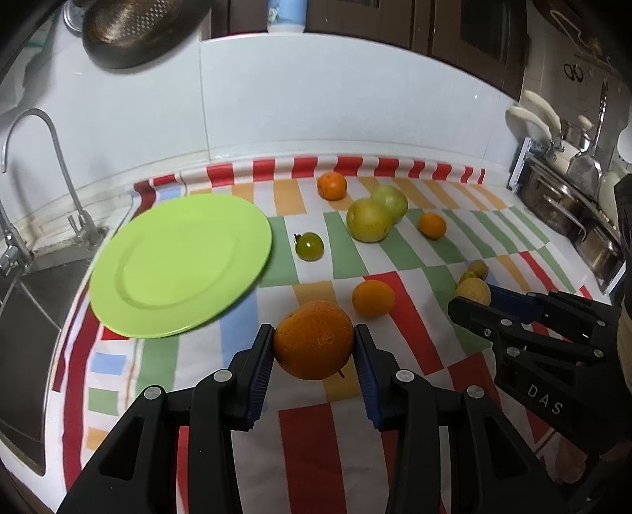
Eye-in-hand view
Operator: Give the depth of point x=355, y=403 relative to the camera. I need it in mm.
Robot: 149 millimetres
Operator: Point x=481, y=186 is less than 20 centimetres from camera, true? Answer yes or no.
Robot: No
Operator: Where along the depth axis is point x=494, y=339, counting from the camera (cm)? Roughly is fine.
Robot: 10 centimetres
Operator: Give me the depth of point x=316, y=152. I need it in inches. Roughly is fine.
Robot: 14 inches
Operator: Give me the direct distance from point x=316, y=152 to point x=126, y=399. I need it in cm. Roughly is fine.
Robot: 41 centimetres
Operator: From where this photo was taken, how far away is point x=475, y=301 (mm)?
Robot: 138 millimetres
